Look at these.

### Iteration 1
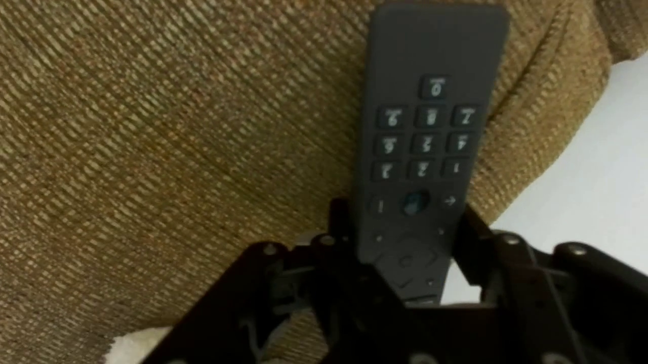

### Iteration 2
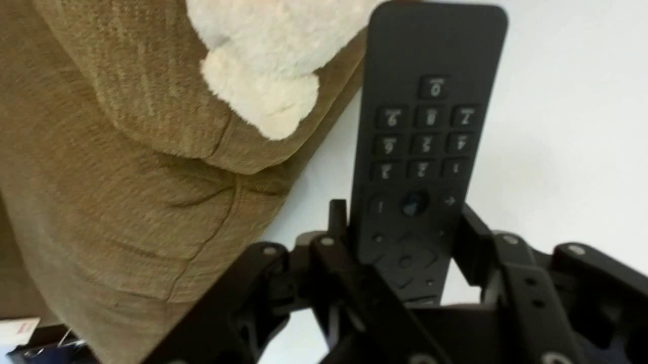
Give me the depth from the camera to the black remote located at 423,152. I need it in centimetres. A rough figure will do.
13 centimeters

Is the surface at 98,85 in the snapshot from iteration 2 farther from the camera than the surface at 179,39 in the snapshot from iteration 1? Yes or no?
Yes

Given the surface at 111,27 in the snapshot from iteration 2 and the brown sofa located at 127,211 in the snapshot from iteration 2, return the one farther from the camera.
The brown sofa located at 127,211 in the snapshot from iteration 2

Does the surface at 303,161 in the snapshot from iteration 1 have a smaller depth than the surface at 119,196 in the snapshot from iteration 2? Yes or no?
Yes

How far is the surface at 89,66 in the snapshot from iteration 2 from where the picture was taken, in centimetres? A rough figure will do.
30 centimeters

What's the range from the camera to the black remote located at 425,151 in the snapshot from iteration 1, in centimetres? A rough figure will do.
13 centimeters

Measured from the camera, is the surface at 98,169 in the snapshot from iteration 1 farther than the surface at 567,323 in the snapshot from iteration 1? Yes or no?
Yes

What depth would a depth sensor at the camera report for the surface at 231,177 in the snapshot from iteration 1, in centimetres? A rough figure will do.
16 centimeters

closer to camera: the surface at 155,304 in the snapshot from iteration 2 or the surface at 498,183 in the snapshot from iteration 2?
The surface at 498,183 in the snapshot from iteration 2

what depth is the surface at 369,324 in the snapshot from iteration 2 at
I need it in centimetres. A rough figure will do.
8 centimeters

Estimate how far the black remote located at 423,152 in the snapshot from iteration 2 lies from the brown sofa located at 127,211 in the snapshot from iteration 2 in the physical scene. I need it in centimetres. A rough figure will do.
40 centimeters

